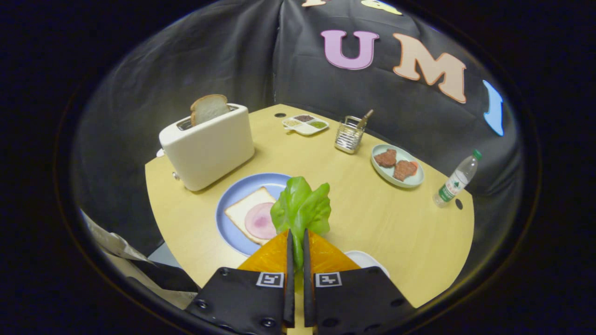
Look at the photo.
**What's the range from the camera to the spot at pixel x=381, y=103? Roughly is fine.**
56cm

**Checking: how far is the spot at pixel x=218, y=112 from my camera right now? Roughly is fine.**
28cm

**i need the depth for the spot at pixel x=200, y=244
Roughly is fine.**
22cm

